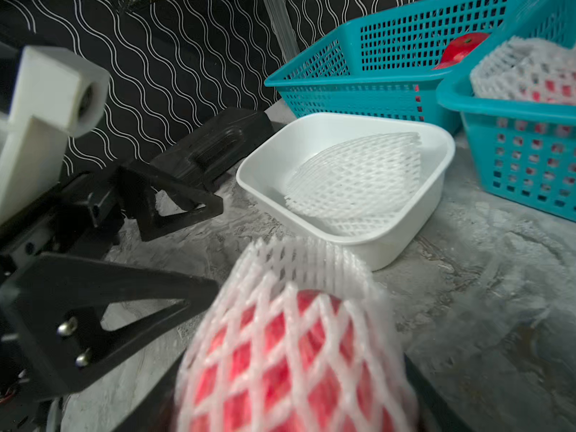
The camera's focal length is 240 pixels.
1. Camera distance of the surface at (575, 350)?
approx. 143mm
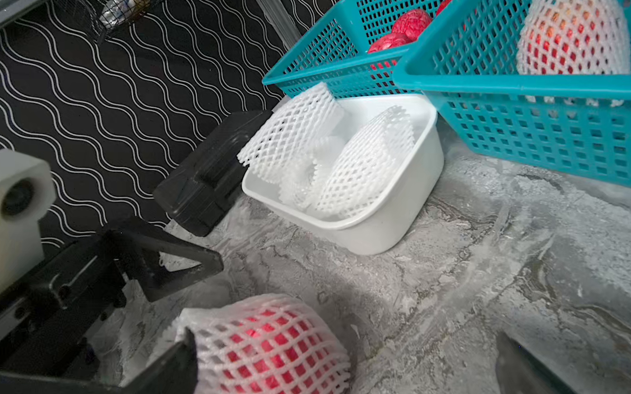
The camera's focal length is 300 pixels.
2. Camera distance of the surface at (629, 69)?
approx. 203mm
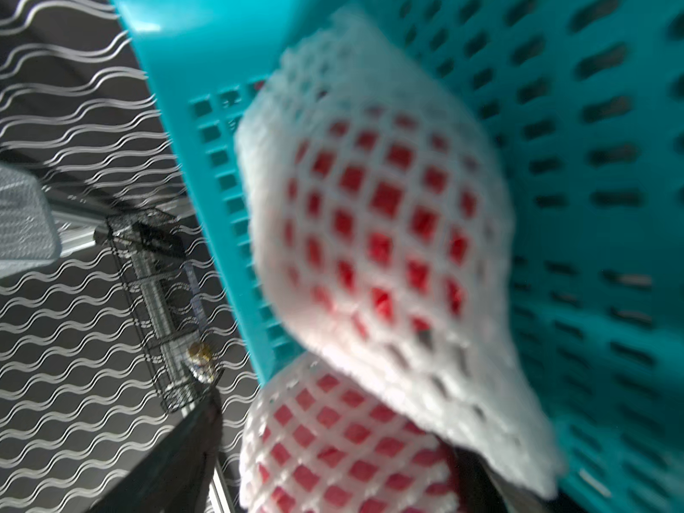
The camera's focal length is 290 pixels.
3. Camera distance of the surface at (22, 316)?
approx. 612mm
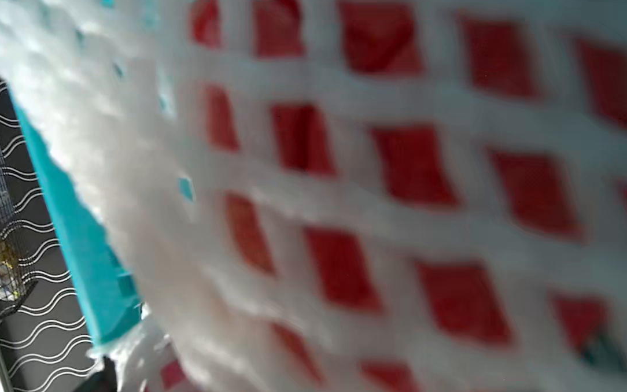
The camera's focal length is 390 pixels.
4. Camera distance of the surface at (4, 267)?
approx. 476mm
